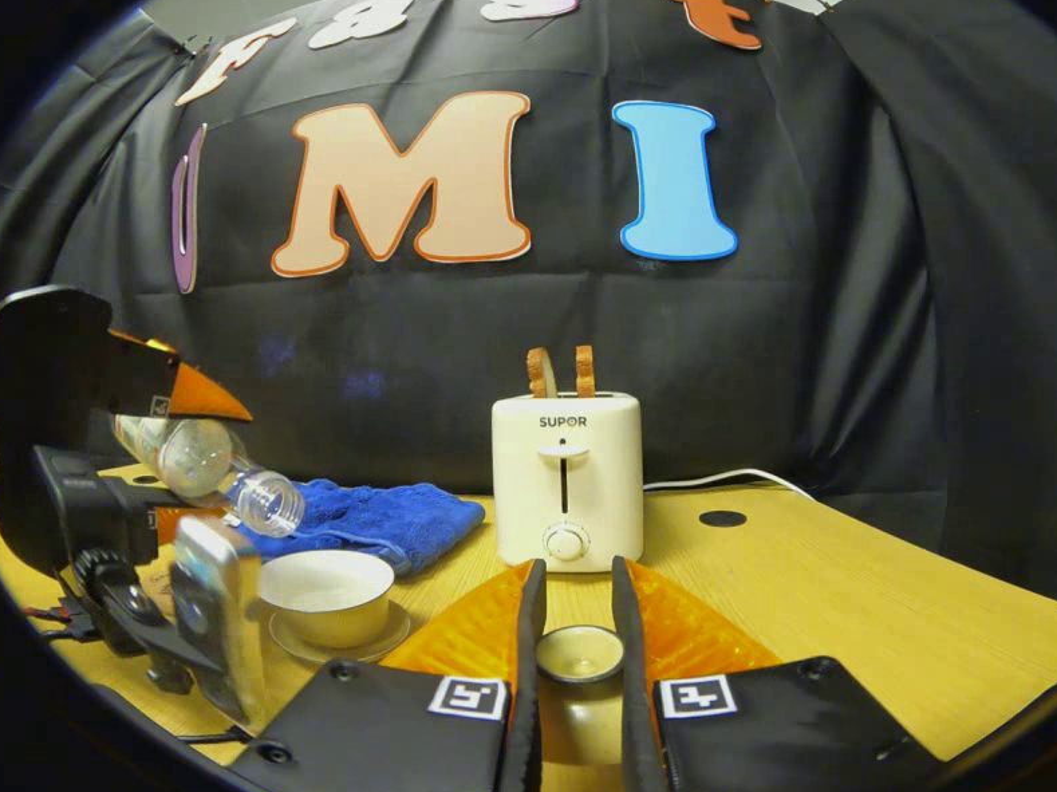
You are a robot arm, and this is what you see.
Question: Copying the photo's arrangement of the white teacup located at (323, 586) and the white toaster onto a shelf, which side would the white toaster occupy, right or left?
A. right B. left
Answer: A.

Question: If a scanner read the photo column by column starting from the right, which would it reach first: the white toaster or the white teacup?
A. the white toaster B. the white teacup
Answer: A.

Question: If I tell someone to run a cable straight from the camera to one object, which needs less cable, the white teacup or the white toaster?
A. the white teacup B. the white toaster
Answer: A.

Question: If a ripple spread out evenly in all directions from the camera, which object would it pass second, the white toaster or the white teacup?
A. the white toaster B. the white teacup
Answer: A.

